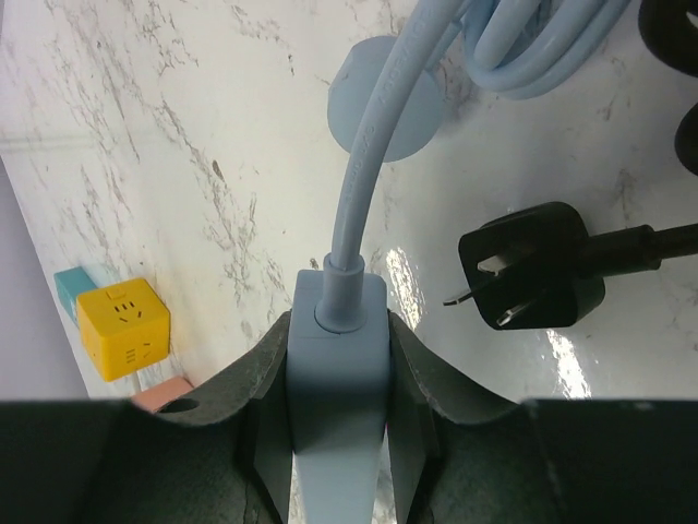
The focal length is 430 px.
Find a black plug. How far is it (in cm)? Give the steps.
Pixel: (534, 266)
Endpoints: (571, 207), (571, 324)
Apparent span = 324 - 207 = 117 px
True span ≈ 3.3 cm
Depth = focal length × true span / apparent span = 430 × 3.3 / 117 = 12.1 cm
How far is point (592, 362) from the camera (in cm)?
13.6
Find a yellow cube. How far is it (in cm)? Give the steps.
Pixel: (122, 317)
Endpoints: (82, 341), (169, 316)
Apparent span = √((169 - 82)² + (341 - 316)²) = 91 px
True span ≈ 8.0 cm
Depth = focal length × true span / apparent span = 430 × 8.0 / 91 = 37.8 cm
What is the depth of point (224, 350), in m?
0.324
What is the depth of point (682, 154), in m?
0.102
